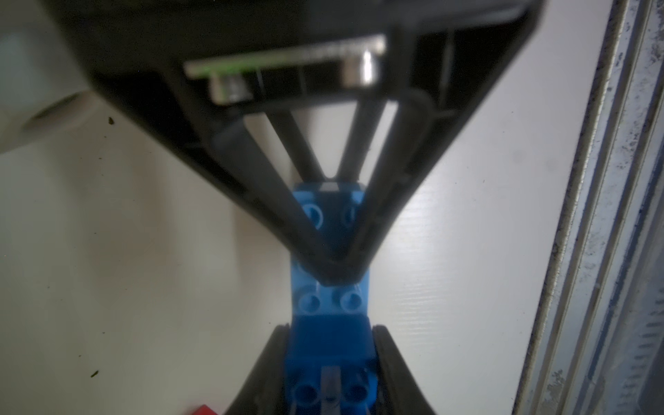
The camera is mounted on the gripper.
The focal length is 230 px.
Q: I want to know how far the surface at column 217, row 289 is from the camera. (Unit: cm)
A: 16.5
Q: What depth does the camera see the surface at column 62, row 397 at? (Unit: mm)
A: 174
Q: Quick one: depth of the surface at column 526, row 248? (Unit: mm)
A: 187
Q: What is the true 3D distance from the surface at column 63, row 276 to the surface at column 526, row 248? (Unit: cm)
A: 33.7
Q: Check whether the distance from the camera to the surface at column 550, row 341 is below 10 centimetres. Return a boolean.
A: False
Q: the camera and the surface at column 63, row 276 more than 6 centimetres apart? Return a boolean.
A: True
